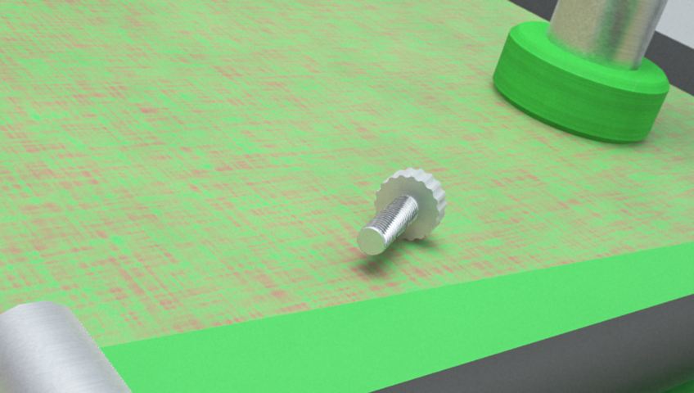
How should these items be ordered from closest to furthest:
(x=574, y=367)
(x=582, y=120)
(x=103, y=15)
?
1. (x=574, y=367)
2. (x=103, y=15)
3. (x=582, y=120)

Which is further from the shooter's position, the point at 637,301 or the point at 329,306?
the point at 637,301

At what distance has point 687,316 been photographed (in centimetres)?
28.7

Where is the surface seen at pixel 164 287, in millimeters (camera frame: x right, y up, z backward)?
(-51, -26, -269)

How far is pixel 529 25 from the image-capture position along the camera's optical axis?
525 millimetres

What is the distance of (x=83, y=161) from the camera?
0.32 meters

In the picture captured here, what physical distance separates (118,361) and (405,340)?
0.281 feet

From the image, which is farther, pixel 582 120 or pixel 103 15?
pixel 582 120

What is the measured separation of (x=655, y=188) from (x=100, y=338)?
0.30 meters

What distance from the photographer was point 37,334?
0.638 ft

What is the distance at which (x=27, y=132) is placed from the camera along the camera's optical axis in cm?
32.8

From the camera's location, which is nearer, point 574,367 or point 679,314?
point 574,367

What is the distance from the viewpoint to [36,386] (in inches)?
7.27

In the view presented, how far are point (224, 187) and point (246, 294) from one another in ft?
0.21

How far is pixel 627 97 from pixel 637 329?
0.23 m

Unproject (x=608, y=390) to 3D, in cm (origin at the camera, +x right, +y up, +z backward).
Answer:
(6.9, -5.1, -25.1)

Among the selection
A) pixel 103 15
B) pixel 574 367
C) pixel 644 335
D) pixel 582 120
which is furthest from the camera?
pixel 582 120

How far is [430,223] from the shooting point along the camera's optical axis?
1.079ft

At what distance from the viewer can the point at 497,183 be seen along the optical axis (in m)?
0.41

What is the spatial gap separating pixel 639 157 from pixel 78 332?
35.9cm

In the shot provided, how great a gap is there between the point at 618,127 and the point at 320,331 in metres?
0.27

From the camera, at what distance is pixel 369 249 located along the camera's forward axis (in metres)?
0.30

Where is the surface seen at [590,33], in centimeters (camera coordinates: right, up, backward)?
(12.4, 8.3, -48.6)
